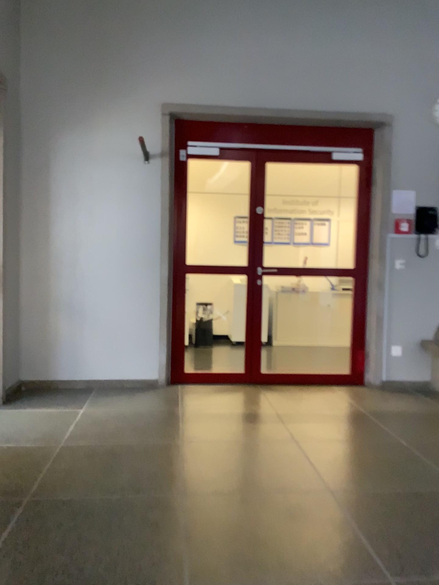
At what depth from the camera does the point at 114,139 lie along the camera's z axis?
4172mm

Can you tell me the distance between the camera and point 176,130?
166 inches

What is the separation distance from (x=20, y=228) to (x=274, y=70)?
261 cm

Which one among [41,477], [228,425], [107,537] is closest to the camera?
[107,537]

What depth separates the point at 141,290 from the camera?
4258 millimetres

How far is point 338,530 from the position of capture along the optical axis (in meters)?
2.01

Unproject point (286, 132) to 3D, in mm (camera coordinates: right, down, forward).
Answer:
(608, -1390, 4359)

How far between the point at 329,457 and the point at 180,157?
2778 mm

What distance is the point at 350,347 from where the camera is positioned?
15.2 ft

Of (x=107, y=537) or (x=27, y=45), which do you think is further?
(x=27, y=45)

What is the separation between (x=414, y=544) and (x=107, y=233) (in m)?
3.24

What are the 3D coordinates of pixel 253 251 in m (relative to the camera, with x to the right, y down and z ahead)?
(0.33, -0.32, 4.45)

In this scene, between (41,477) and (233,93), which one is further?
(233,93)

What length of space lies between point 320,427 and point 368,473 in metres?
0.71

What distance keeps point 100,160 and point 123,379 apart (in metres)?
1.93

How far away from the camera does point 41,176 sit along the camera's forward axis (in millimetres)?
4117

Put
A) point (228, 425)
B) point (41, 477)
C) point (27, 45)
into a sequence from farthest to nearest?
point (27, 45)
point (228, 425)
point (41, 477)

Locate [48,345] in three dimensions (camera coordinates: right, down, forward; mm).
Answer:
(-1483, 513, 4191)

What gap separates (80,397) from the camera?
387cm

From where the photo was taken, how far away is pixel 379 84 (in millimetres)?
4344

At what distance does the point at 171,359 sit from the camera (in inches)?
169

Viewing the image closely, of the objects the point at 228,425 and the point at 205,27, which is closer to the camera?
the point at 228,425

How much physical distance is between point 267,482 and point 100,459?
0.93 m
